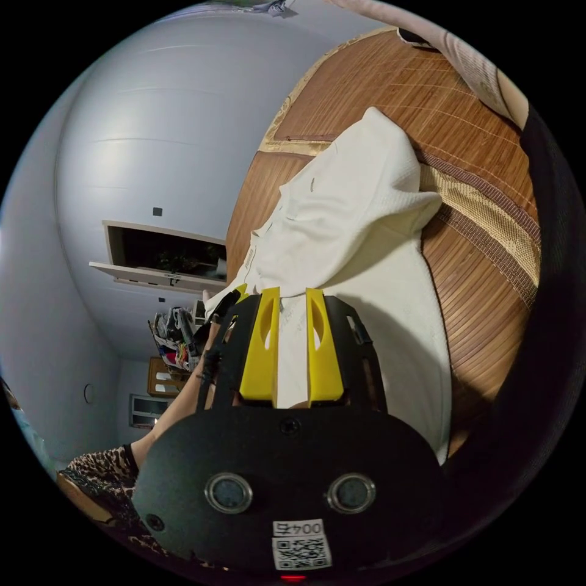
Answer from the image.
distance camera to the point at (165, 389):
3.47 metres.
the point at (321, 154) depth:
0.30 metres.
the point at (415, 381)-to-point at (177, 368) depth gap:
3.27 metres.
